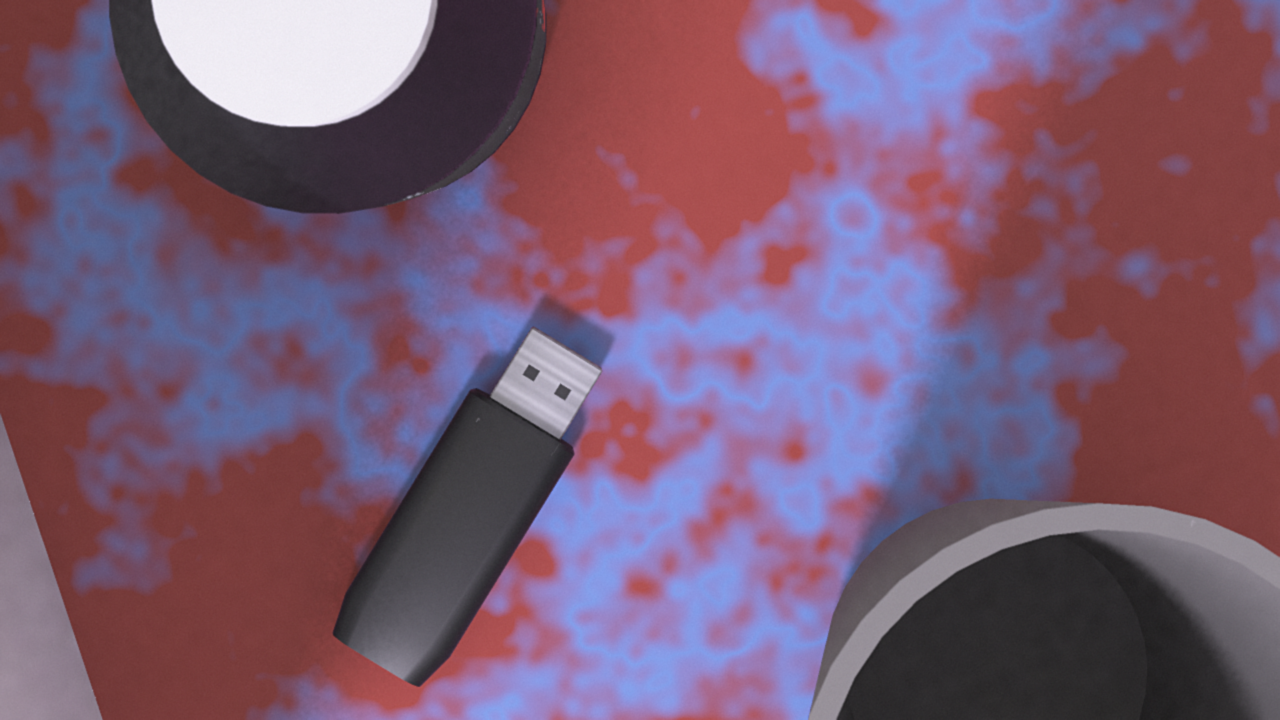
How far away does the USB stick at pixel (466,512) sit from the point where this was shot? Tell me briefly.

The range from the camera to the USB stick at pixel (466,512) is 500 mm.

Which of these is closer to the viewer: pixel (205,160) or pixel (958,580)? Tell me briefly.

For pixel (205,160) versus pixel (958,580), closer to the camera is pixel (205,160).

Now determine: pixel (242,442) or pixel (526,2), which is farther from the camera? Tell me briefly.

Of pixel (242,442) and pixel (526,2), the one sitting further away is pixel (242,442).

